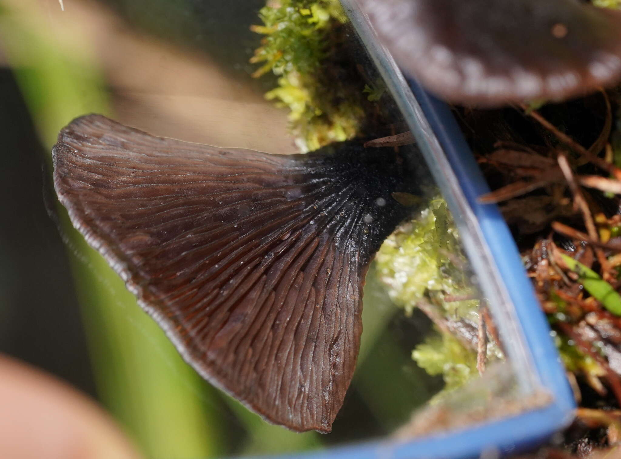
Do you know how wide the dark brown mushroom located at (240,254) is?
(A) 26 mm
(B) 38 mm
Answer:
(A)
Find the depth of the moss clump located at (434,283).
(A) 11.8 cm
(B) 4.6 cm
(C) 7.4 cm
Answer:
(B)
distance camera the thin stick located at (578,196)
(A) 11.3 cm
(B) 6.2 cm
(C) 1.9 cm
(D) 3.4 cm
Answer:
(D)
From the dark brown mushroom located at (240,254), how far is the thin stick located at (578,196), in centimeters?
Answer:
2.3 cm.
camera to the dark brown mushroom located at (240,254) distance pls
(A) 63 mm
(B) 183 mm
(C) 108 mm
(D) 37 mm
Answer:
(D)
